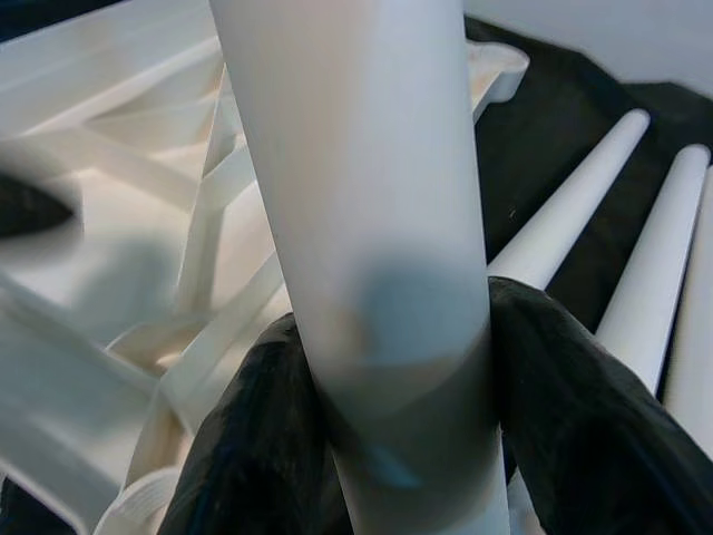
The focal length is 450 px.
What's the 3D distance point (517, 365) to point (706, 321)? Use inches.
11.2
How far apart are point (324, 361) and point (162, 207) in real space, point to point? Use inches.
9.0
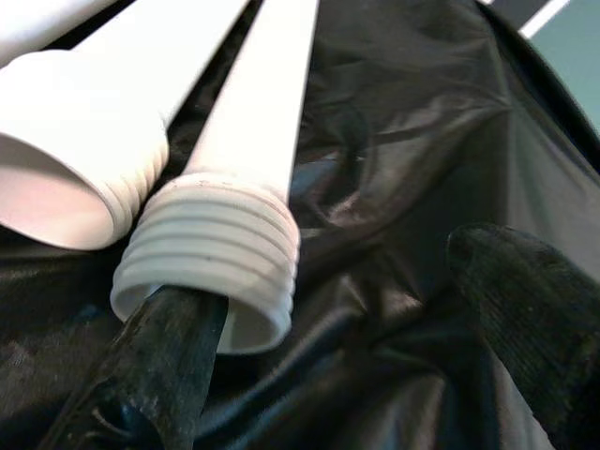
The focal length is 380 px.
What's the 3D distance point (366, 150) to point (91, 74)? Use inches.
4.1
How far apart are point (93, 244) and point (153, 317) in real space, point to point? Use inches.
1.7
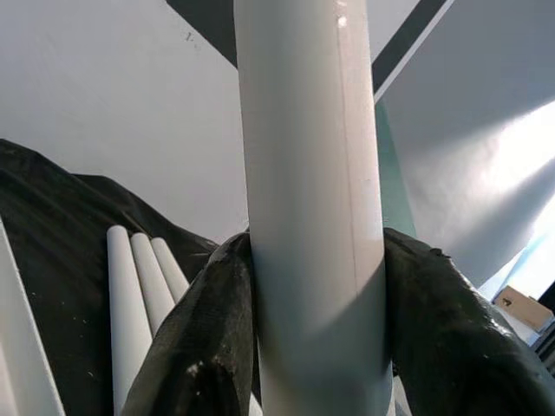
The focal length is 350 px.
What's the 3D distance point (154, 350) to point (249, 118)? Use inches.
2.1
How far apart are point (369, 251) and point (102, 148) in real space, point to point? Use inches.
22.4
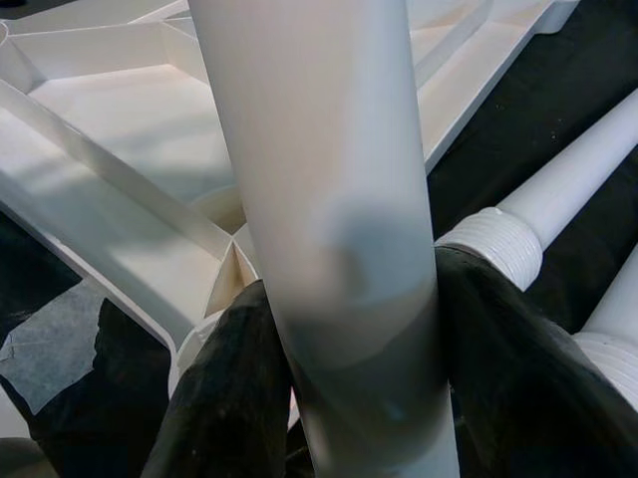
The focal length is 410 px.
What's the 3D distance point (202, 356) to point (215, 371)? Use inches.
0.2
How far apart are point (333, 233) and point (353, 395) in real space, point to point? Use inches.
1.2
